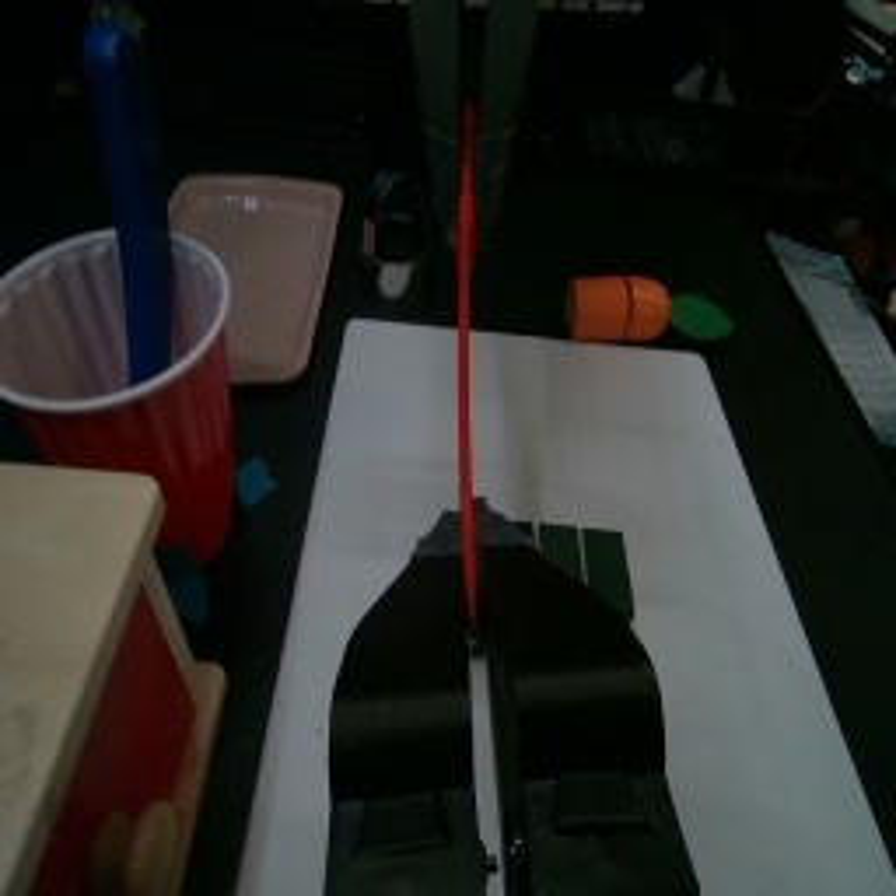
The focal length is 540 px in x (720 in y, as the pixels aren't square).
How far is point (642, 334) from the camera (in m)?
0.419
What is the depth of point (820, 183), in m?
0.612
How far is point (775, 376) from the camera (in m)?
0.417
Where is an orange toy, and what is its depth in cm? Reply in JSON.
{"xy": [621, 306], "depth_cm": 41.0}
